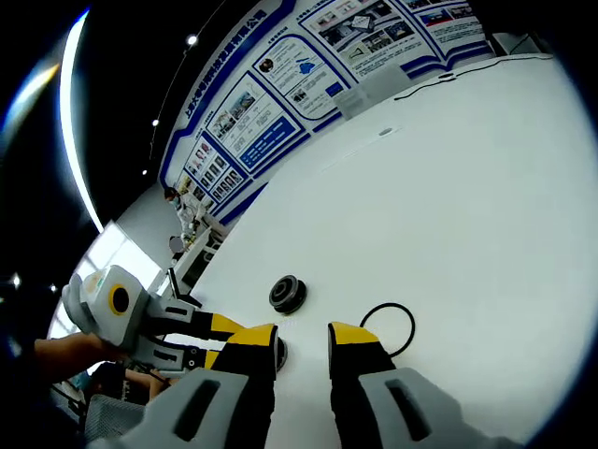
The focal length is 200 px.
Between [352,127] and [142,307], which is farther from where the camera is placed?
[352,127]

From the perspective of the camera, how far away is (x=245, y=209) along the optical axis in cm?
346.8

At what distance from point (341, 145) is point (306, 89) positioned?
1.717 meters

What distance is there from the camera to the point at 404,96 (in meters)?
0.584

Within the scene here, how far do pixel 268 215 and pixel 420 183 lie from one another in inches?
16.94

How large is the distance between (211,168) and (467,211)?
11.403ft

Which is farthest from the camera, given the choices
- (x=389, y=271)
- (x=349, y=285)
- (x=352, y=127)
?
(x=352, y=127)

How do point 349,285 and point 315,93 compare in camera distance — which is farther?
point 315,93

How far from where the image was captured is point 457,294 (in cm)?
9.8

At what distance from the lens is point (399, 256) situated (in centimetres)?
15.9

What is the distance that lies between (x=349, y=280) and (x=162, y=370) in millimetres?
200

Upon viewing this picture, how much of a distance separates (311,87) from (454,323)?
2296mm

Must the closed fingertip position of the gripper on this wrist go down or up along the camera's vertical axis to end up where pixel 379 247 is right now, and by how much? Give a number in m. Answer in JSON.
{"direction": "up", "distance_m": 0.046}

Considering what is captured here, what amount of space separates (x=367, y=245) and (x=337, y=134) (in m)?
0.759

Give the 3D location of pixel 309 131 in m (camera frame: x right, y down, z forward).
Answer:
(0.082, -1.195, 2.149)

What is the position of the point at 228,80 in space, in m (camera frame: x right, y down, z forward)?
(-0.928, -1.879, 1.807)

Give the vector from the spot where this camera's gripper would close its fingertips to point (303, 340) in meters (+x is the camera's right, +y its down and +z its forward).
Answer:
(-0.004, 0.039, 0.038)

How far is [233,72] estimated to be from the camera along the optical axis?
67.42 inches

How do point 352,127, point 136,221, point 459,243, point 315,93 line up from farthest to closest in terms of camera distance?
point 136,221, point 315,93, point 352,127, point 459,243

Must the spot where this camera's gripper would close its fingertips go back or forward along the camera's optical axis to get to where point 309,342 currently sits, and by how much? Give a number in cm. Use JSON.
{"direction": "forward", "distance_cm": 3.1}

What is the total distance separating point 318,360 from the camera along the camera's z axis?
137 mm

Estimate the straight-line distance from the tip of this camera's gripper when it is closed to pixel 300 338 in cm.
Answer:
5.8

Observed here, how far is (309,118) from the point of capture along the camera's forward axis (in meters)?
2.016

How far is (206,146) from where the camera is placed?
8.708 feet

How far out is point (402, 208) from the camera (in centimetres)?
19.8

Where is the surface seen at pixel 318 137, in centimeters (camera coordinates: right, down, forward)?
(18.3, -113.1, 217.4)

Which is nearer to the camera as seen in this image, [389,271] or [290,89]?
[389,271]
